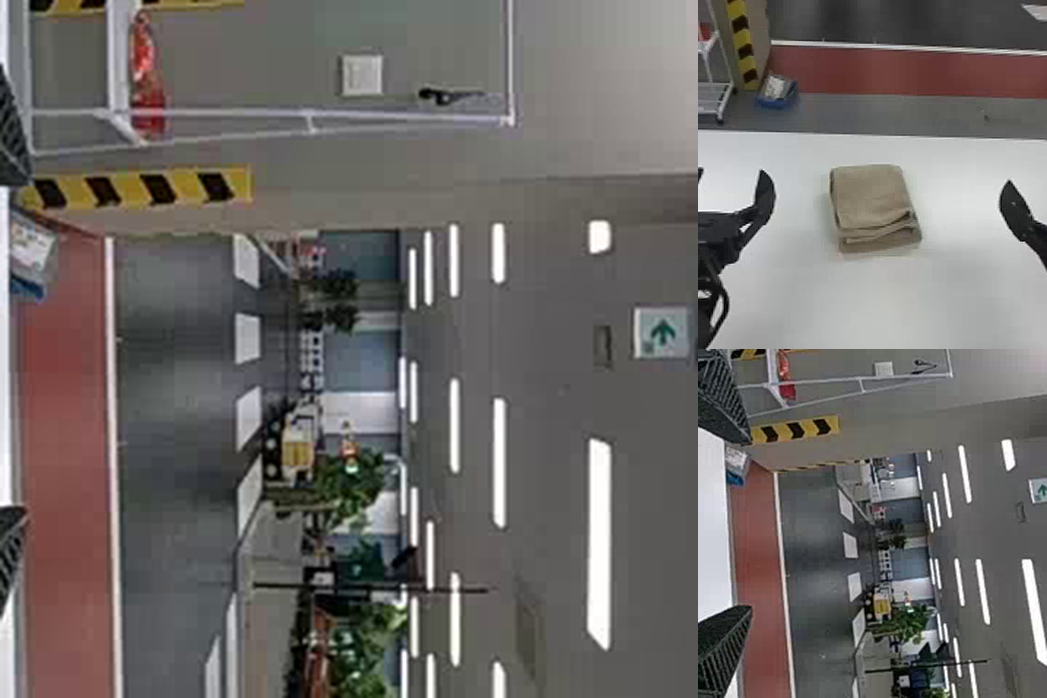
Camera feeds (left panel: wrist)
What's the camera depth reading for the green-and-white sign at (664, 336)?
About 280 cm
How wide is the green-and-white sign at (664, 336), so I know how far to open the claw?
About 22 cm
